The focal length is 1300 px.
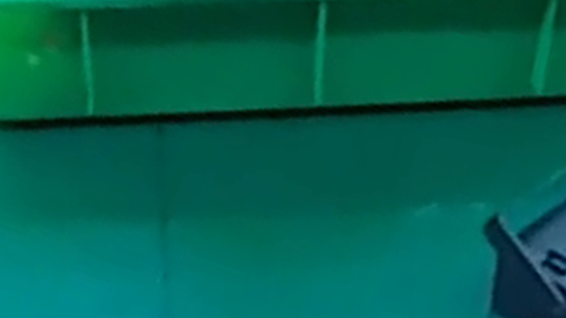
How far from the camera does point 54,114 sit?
735 millimetres

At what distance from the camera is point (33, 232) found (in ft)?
2.63

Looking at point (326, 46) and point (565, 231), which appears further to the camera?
point (326, 46)

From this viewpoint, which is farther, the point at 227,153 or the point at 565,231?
the point at 227,153

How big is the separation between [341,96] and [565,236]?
6.88 inches

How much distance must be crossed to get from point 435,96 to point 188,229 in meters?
0.17

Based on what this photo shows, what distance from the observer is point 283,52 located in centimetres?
72.4

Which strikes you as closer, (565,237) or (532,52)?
(565,237)

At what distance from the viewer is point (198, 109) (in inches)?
29.14

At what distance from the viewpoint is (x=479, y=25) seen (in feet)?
2.40

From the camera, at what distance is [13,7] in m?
0.70

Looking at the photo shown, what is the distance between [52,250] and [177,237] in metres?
0.09

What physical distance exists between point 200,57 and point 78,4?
75 millimetres

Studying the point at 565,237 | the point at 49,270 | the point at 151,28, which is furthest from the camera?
the point at 49,270

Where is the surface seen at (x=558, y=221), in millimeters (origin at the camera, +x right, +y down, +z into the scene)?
(134, 30, 634)

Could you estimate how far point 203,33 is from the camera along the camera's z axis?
71.1cm

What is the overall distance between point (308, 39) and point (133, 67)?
0.324ft

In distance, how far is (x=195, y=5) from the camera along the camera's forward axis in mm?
699

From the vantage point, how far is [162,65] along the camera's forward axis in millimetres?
722

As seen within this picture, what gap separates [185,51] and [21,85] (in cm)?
9.5

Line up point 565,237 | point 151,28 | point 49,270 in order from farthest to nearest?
point 49,270, point 151,28, point 565,237

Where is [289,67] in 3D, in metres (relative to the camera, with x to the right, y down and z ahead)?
(0.004, -0.052, 0.729)

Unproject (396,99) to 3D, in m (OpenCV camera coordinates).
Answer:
(0.066, -0.035, 0.758)
